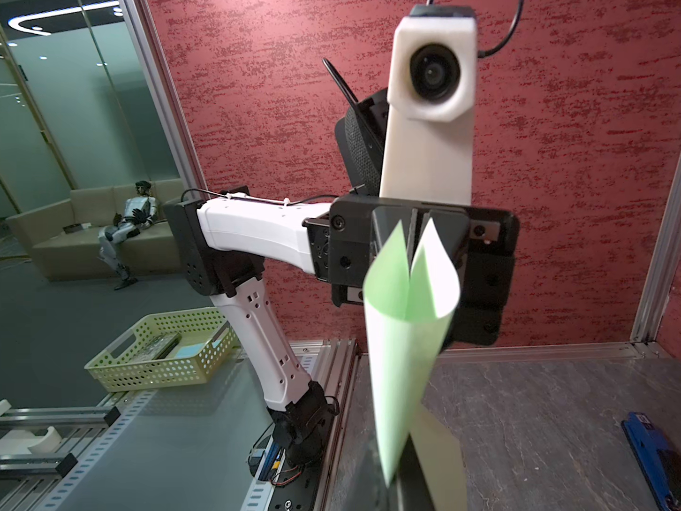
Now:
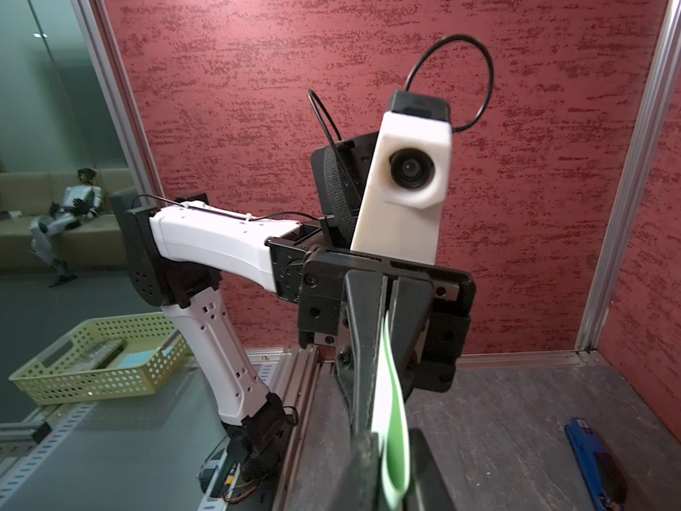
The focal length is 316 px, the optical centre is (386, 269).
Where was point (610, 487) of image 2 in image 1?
[679, 488]
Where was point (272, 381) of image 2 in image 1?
[313, 371]
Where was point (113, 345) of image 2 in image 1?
[169, 338]
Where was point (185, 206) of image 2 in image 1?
[228, 197]
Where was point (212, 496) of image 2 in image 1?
[260, 479]
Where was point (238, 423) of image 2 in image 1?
[283, 408]
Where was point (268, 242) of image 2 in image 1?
[305, 223]
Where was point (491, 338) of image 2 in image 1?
[535, 329]
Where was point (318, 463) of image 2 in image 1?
[360, 452]
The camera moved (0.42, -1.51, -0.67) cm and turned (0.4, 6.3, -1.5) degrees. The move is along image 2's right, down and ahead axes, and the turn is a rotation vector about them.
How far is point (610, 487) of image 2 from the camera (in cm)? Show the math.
Match in image 1: (679, 488)
Lens distortion: small, but non-square pixels can throw off triangulation
Depth by eye: about 47.5 cm
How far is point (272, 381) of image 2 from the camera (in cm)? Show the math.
Match in image 1: (313, 371)
Lens distortion: small, but non-square pixels can throw off triangulation
Depth by eye: about 74.3 cm
